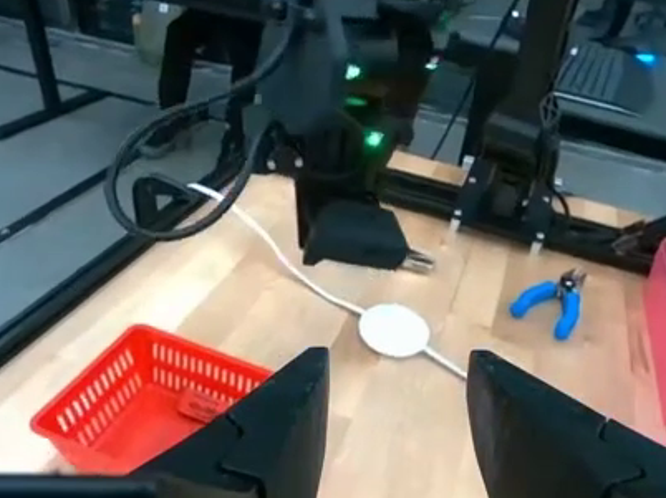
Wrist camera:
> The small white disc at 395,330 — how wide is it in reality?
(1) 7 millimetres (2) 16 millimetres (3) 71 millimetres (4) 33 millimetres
3
